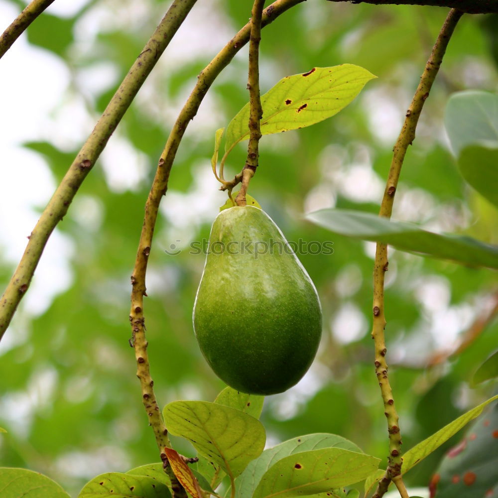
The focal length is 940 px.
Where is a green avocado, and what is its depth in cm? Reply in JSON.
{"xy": [256, 306], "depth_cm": 62.7}
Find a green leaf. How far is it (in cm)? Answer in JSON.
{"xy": [302, 101], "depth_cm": 65.4}
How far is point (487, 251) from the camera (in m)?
0.479
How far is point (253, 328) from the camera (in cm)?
62.3
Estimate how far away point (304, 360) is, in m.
0.640
